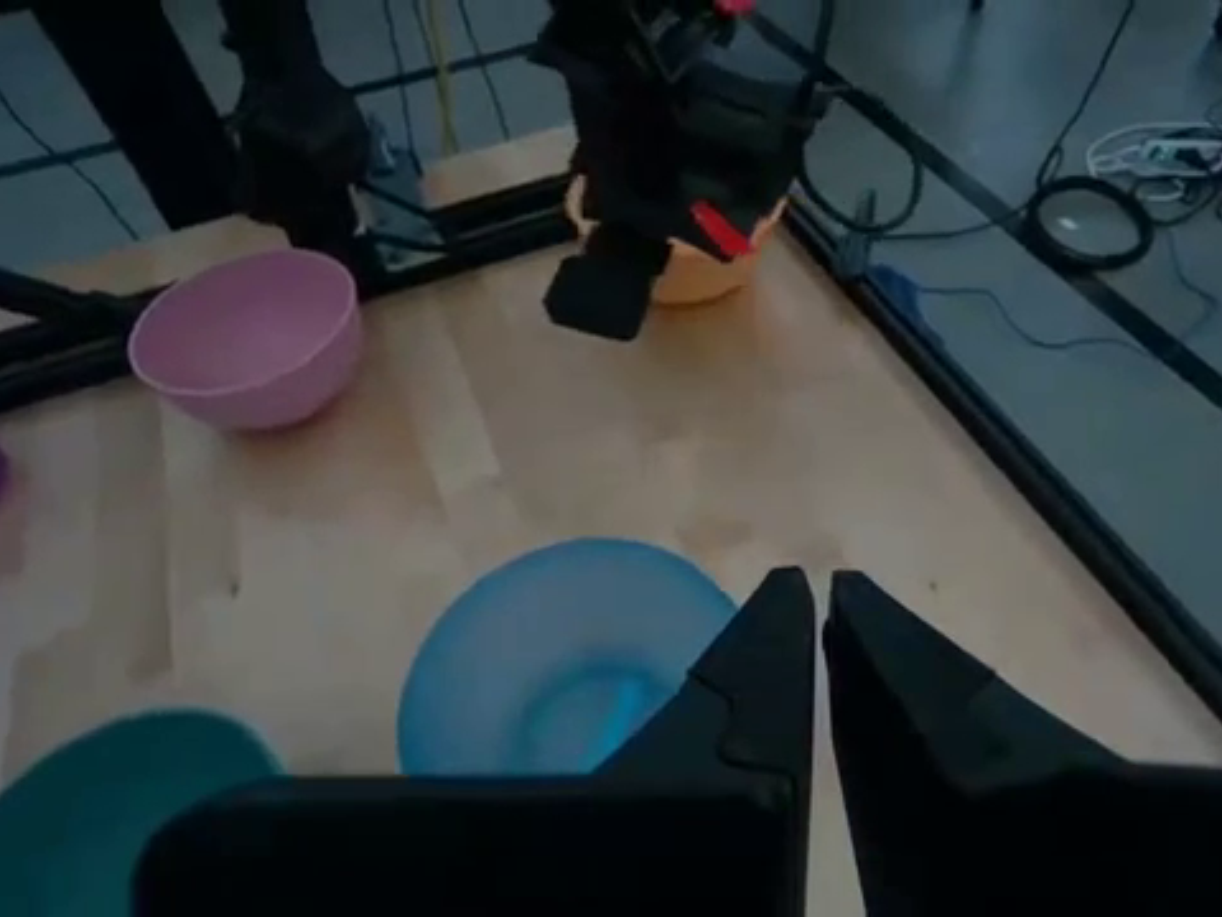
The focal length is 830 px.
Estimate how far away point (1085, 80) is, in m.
2.435
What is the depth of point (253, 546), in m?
0.532
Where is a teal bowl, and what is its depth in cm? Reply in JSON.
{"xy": [44, 854], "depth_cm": 37.0}
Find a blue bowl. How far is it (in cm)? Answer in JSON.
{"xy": [558, 653], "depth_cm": 42.7}
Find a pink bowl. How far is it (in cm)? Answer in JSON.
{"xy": [248, 334], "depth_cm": 61.7}
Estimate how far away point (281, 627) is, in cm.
49.4
